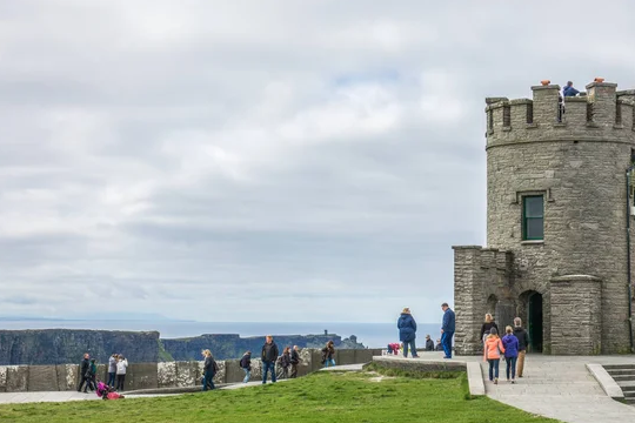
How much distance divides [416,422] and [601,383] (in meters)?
6.52

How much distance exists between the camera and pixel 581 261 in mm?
31664

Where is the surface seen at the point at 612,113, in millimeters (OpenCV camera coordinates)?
(9323, -3108, 32228)

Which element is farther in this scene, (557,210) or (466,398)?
(557,210)

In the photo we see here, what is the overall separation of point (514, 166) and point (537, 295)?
4.26 metres

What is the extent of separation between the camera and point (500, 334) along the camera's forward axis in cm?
3190

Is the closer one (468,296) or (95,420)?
(95,420)

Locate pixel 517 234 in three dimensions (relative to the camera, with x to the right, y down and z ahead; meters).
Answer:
(6.41, 0.73, 32.61)

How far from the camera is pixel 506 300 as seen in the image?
32458 mm

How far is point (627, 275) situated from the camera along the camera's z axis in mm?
32191

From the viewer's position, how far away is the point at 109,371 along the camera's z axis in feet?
109

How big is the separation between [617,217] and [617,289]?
89.0 inches

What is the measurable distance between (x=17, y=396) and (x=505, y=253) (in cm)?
1578

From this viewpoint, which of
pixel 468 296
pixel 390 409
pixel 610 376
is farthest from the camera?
pixel 468 296

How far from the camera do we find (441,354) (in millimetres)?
32702

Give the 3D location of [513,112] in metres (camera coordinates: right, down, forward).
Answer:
(6.29, -3.19, 32.77)

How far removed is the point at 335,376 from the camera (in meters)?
29.3

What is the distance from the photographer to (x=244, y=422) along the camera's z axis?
63.1 feet

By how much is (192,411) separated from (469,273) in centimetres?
1151

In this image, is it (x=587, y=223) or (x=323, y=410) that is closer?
(x=323, y=410)

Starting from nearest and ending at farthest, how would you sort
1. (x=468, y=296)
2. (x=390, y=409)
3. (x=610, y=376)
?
1. (x=390, y=409)
2. (x=610, y=376)
3. (x=468, y=296)

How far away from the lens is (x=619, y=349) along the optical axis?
3159 cm

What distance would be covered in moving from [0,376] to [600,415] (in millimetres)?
21485
